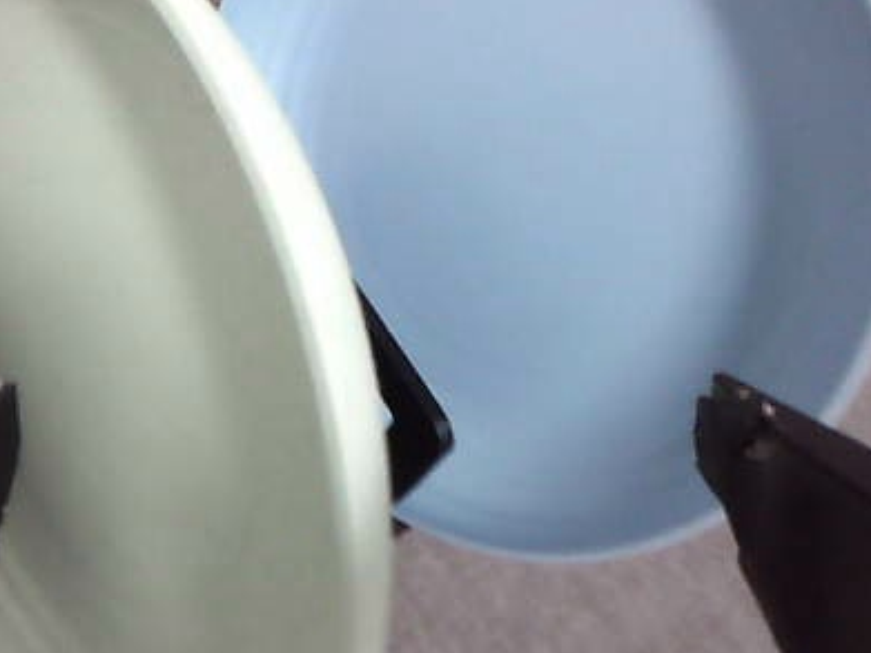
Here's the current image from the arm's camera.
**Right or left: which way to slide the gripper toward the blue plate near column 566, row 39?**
right

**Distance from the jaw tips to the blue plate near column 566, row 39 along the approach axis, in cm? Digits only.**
14.5

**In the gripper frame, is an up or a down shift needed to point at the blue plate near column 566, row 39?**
up

